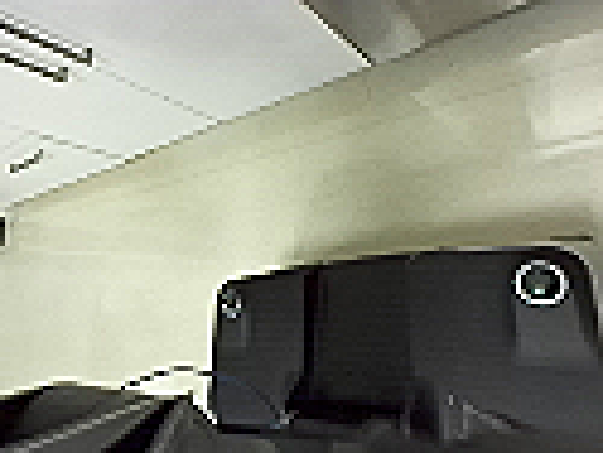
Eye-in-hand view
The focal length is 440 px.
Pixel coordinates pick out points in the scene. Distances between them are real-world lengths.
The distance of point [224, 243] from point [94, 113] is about fifty-one centimetres.
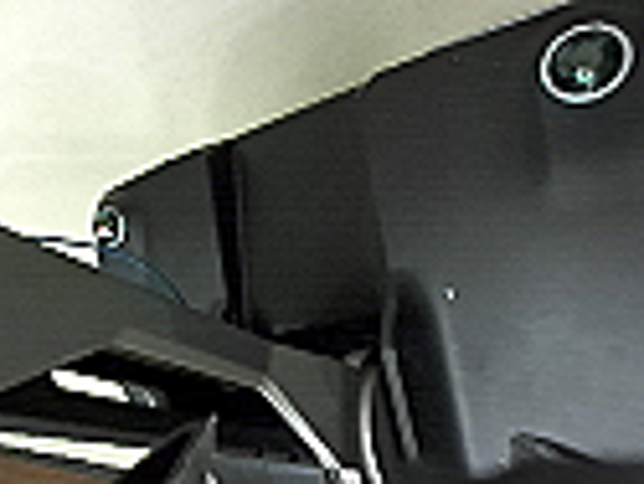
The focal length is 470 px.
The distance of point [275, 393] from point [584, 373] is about twenty-two centimetres.
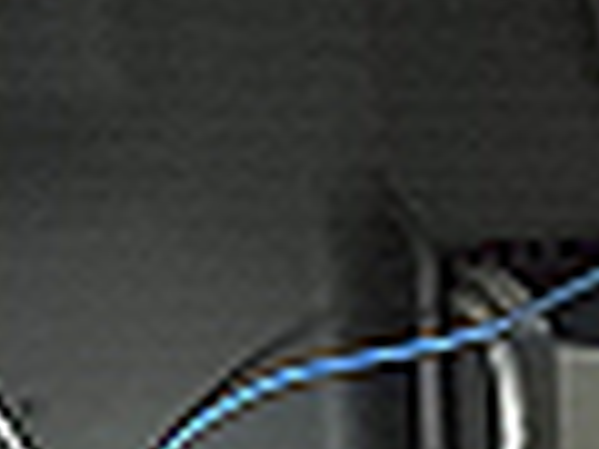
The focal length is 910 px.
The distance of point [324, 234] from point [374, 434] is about ten centimetres.
